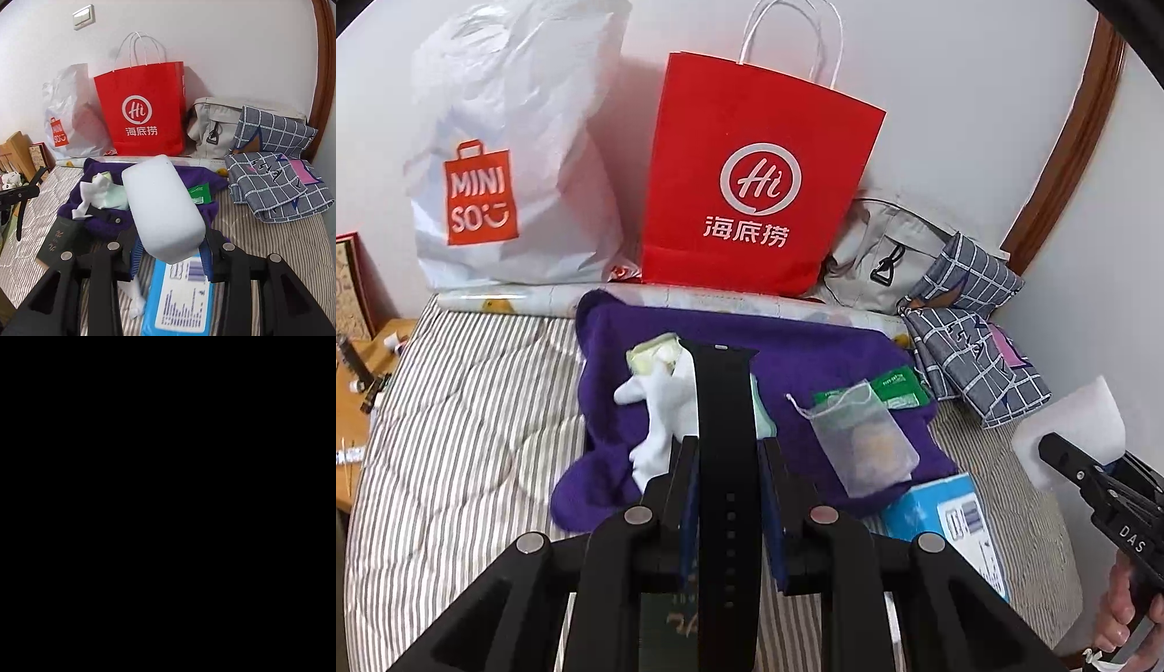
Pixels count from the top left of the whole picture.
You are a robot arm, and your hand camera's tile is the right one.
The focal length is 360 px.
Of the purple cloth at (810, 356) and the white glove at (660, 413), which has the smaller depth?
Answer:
The white glove
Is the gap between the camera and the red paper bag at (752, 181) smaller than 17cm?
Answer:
No
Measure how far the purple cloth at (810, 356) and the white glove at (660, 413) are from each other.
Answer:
20.2cm
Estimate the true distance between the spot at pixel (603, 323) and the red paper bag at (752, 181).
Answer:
20.6cm
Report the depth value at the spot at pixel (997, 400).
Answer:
38.9cm
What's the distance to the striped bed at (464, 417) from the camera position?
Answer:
23.7cm
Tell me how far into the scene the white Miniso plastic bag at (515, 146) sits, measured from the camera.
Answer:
21.9cm
